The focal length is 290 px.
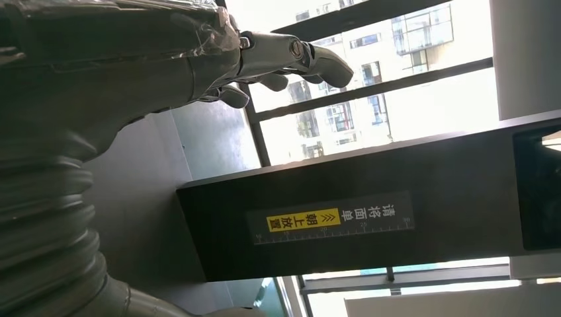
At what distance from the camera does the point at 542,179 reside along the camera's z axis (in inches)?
10.40
